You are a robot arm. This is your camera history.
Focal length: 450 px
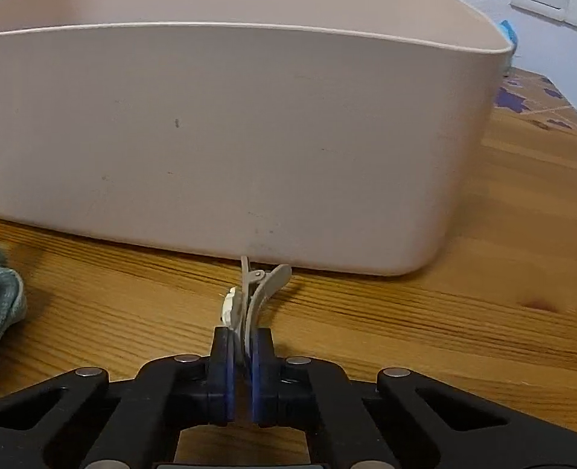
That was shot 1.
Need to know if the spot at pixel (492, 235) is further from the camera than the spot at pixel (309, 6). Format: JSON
{"estimate": false}
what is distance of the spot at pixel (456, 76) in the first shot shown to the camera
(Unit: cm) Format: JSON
{"estimate_cm": 13.5}
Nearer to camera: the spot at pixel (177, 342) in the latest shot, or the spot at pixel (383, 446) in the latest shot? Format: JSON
{"estimate": "spot at pixel (383, 446) in the latest shot"}
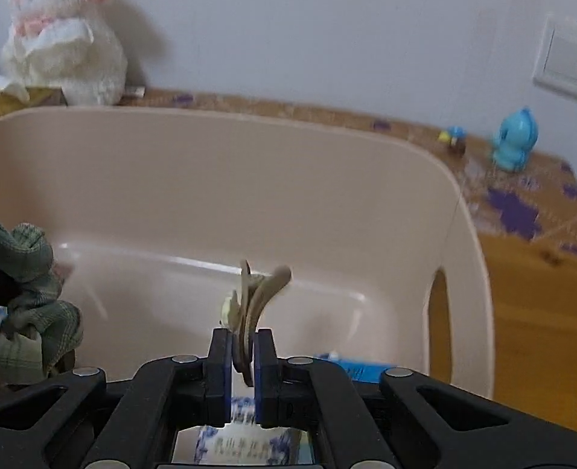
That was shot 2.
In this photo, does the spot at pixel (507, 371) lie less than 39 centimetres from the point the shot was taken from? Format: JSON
{"estimate": true}
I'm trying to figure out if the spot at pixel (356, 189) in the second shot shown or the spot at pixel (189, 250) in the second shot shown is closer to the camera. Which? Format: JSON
{"estimate": "spot at pixel (356, 189) in the second shot shown"}
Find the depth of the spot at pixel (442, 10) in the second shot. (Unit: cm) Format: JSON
{"estimate_cm": 43.9}
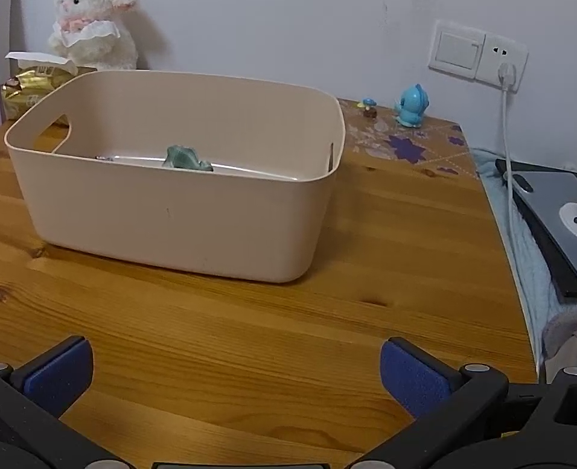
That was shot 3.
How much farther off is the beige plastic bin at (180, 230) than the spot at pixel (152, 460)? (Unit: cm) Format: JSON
{"estimate_cm": 9.1}
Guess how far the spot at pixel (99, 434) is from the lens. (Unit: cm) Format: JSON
{"estimate_cm": 26.7}
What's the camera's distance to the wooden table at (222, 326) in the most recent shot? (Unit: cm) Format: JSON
{"estimate_cm": 35.7}
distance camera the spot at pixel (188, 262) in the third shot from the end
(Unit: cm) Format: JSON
{"estimate_cm": 21.5}
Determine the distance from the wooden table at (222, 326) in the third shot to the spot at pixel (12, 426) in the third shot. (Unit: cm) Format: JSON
{"estimate_cm": 29.8}
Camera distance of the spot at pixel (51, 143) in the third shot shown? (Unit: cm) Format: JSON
{"estimate_cm": 55.5}
